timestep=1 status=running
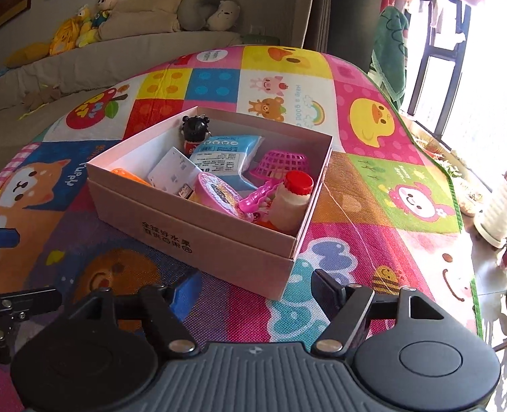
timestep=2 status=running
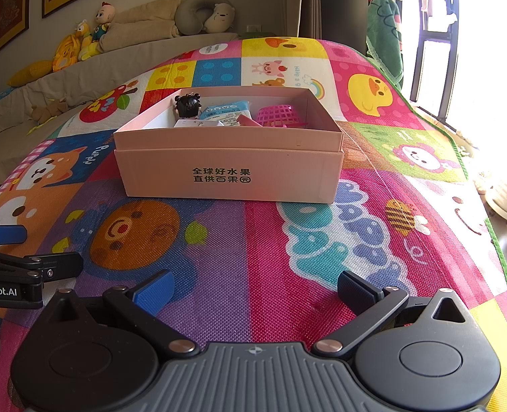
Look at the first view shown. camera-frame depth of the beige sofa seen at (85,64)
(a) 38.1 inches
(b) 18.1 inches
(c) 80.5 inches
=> (a)
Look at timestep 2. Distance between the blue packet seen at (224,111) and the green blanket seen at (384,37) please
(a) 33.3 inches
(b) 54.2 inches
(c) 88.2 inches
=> (b)
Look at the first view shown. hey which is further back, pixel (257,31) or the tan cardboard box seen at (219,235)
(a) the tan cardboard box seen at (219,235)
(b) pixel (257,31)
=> (b)
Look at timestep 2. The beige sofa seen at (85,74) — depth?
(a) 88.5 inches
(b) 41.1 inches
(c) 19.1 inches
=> (b)
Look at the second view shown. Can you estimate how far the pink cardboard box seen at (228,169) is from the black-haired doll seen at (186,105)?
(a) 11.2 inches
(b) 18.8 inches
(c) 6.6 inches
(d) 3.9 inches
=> (c)
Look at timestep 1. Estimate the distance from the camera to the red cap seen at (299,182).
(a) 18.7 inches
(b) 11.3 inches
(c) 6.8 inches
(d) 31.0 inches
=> (c)
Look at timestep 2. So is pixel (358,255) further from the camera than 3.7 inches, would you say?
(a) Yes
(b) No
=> (a)
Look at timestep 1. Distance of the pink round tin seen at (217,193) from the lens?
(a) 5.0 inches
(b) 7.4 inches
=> (b)
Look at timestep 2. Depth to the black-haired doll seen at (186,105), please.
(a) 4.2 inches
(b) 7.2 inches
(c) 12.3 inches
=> (c)
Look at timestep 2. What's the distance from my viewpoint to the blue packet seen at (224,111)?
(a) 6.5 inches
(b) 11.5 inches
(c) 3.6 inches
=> (b)
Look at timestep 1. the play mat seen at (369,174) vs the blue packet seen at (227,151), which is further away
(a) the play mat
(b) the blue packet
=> (a)
